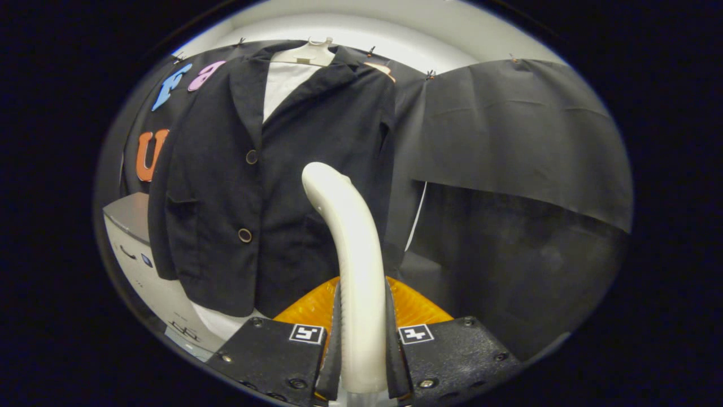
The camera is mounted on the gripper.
Q1. Is pixel (x=287, y=164) nearer to the camera than pixel (x=402, y=265), or the other way round?
[A] pixel (x=402, y=265) [B] pixel (x=287, y=164)
A1. [B]

Q2. Could you work out the distance between pixel (x=402, y=265) and pixel (x=287, y=164)?
[A] 88.6 centimetres [B] 54.8 centimetres [C] 21.0 centimetres [D] 33.9 centimetres
A2. [A]

Q3. From the viewpoint of this shot, is pixel (x=495, y=141) under 20 centimetres away?
[A] No [B] Yes
A3. [A]

